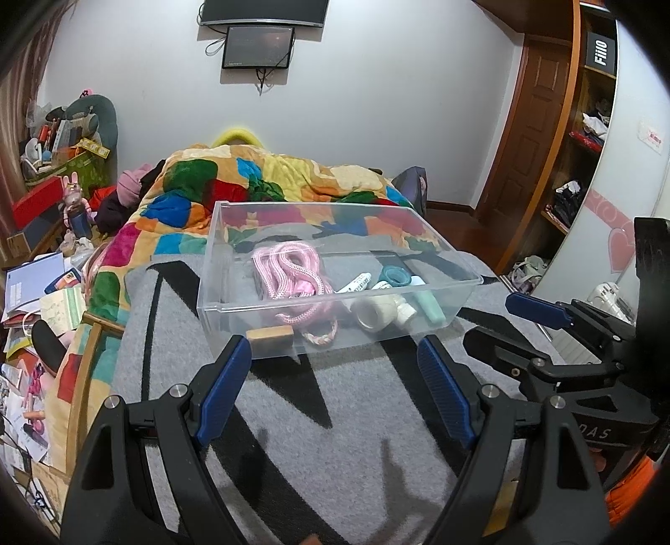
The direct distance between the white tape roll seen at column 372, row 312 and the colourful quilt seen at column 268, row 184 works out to 0.687 m.
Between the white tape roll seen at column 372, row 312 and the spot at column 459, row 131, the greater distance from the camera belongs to the spot at column 459, row 131.
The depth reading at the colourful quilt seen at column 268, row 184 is 0.769 m.
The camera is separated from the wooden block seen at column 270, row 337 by 0.185 m.
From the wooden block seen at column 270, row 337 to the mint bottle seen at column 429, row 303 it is 0.141 m.
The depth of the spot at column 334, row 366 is 0.213 m.
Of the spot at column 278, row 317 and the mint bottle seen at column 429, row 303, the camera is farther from the mint bottle seen at column 429, row 303.
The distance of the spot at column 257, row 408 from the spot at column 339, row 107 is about 1.744 m.
